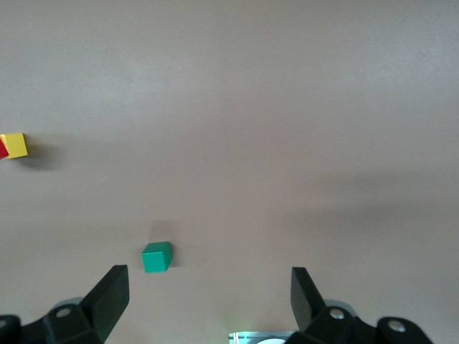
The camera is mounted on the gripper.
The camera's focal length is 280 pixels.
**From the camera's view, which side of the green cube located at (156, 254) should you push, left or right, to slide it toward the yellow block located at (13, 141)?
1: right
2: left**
1

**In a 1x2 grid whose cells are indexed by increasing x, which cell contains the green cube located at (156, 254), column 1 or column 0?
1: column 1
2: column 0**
2

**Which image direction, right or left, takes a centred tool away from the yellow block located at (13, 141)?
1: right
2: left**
1

